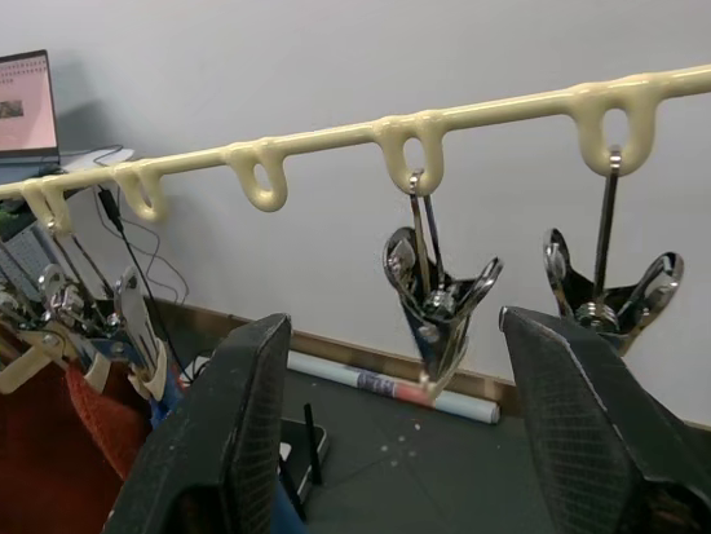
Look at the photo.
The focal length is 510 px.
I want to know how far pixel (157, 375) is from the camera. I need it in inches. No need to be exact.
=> It's about 8 inches away.
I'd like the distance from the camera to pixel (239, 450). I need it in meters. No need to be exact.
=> Pixel (239, 450) sits about 0.06 meters away.
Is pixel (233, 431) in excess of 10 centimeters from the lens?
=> Nope.
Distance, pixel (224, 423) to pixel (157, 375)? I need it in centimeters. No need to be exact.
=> Around 14 centimeters.
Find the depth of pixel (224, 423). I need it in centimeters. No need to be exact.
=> Estimated at 7 centimeters.
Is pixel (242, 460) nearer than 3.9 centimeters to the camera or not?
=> Nope.
